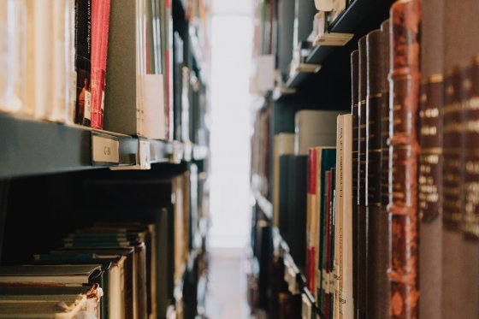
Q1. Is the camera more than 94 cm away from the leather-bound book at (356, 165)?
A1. no

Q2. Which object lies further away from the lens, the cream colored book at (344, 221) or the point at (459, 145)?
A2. the cream colored book at (344, 221)

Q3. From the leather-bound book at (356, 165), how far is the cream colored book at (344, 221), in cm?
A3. 7.2 cm

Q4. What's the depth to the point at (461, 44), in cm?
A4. 57.1 cm

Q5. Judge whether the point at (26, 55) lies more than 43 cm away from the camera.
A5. yes

